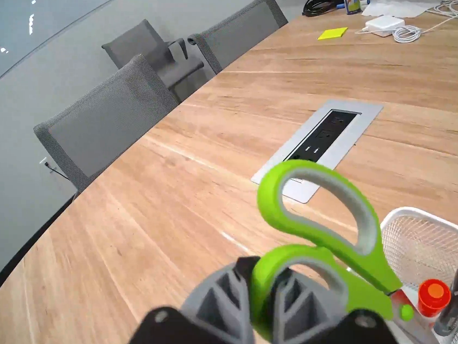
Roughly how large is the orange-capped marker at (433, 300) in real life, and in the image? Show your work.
Physical size ≈ 2.3 cm
Edges: (433, 317), (435, 278)
Size in pixels = √((435 - 433)² + (317 - 278)²) = 39 px
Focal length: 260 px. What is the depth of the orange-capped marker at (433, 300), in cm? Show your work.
Depth = focal length · physical size / size in pixels = 260 · 2.3 / 39 = 15.3 cm
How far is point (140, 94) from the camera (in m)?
0.86
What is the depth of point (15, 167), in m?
1.75
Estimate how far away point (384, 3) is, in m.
0.81
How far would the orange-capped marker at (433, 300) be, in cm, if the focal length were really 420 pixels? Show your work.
Depth = focal length · physical size / size in pixels = 420 · 2.3 / 39 = 24.8 cm
